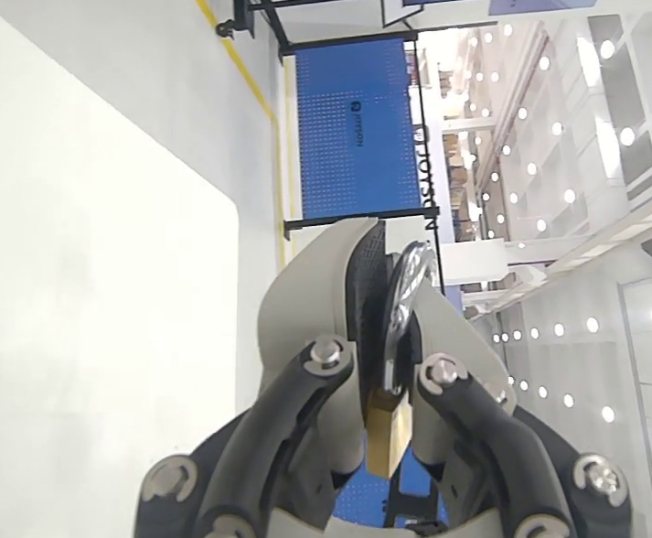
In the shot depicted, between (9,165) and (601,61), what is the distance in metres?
7.423

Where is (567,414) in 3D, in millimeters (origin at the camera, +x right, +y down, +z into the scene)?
(4143, 2524, 6986)

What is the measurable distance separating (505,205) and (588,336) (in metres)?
2.607

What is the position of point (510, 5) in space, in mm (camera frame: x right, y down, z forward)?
(1357, -1966, 3021)

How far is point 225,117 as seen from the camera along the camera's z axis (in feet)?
7.958

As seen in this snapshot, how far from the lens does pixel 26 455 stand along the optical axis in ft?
1.001

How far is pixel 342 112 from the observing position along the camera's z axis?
342.8 centimetres

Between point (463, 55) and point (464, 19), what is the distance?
4253 mm

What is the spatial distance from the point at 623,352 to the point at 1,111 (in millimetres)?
7322

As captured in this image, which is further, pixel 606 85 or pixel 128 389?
pixel 606 85

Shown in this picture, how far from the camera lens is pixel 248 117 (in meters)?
2.770

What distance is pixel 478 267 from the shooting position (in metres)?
6.808

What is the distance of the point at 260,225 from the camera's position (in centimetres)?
285.7

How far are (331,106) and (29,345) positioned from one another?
3.419 meters

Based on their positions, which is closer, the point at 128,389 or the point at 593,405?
the point at 128,389

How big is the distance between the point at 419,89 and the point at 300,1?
1068mm

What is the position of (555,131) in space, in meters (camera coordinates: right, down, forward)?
(3.614, -2.193, 6.417)

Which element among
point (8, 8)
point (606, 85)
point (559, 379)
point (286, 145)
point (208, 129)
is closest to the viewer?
point (8, 8)

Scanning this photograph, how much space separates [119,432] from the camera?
1.296ft

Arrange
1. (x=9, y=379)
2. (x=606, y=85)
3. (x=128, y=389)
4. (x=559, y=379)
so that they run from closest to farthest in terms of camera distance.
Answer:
1. (x=9, y=379)
2. (x=128, y=389)
3. (x=606, y=85)
4. (x=559, y=379)

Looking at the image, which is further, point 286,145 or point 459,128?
point 459,128

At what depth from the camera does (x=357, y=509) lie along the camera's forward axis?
298.0 centimetres

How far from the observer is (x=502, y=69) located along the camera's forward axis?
668.6cm
